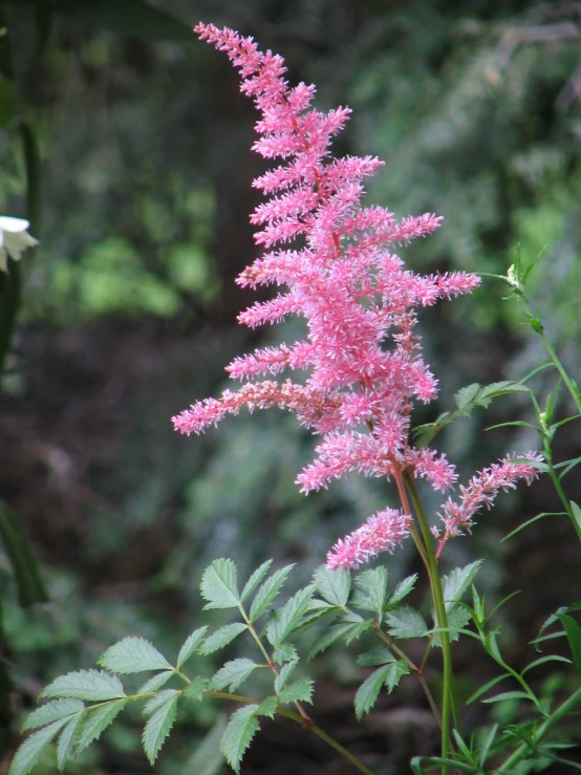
<question>distance from the serrated leaf at [85, 686] to the pink flower plume at [369, 539] in inches? Leave out the unit.</question>
<answer>6.6</answer>
<question>The pink flower plume at [369, 539] — how wide is it in reality in inches? Leave out the unit.</question>
<answer>0.6</answer>
<question>What's the end-to-end length of the pink flower plume at [369, 539] in inches? Leave out the unit.</question>
<answer>1.7</answer>
<question>Sanity check: how long is the serrated leaf at [85, 686] really in inches? Leave out the unit.</question>
<answer>1.5</answer>
